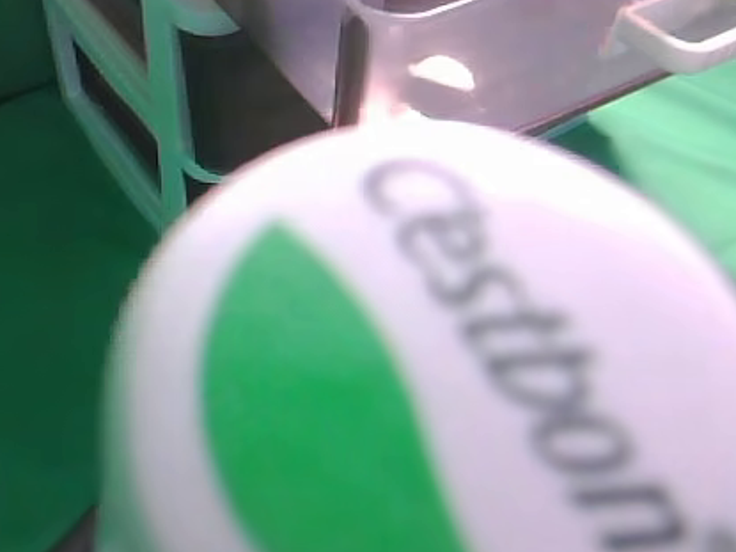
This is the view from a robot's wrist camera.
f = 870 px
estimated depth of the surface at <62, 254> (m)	0.555
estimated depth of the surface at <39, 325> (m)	0.517
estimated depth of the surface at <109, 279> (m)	0.546
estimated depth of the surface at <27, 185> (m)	0.591
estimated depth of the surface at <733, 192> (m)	0.645
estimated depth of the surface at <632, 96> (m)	0.711
